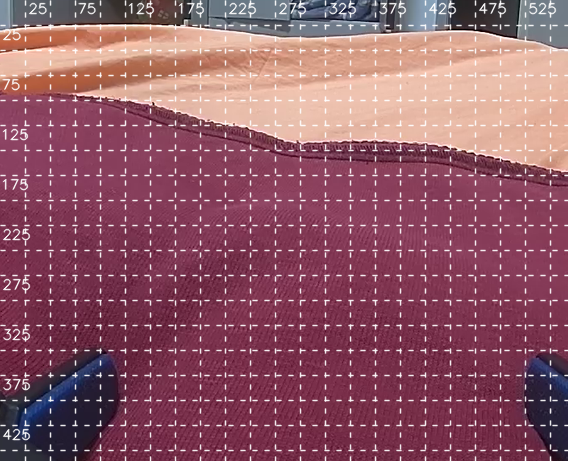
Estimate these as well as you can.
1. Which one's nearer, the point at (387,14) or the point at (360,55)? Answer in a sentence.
The point at (360,55) is closer to the camera.
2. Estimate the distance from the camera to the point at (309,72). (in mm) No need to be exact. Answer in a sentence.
I'd say 522 mm.
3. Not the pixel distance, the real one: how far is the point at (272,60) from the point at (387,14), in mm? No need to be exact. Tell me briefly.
Estimated: 2306 mm.
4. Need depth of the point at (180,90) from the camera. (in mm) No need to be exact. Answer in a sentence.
It's about 462 mm away.
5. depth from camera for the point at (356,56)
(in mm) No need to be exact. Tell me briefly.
Close to 562 mm.
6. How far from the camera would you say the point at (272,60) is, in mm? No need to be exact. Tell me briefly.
523 mm, roughly.
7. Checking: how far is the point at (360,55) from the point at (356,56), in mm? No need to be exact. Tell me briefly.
Best guess: 8 mm.
